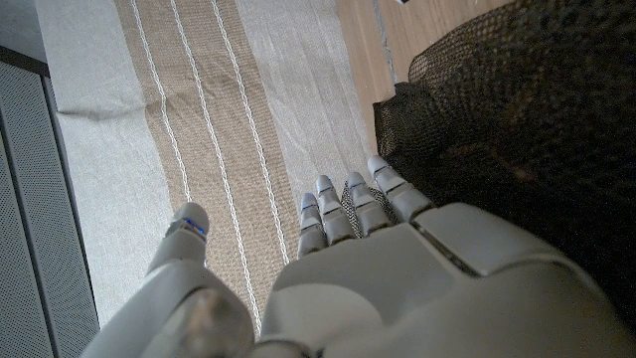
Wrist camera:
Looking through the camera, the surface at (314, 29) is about 56.7 cm away.
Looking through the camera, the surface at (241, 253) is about 56.6 cm away.
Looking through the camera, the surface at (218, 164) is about 57.8 cm away.
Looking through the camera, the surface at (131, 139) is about 59.9 cm away.
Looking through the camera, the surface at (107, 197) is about 61.0 cm away.
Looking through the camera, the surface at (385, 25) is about 27.7 cm away.
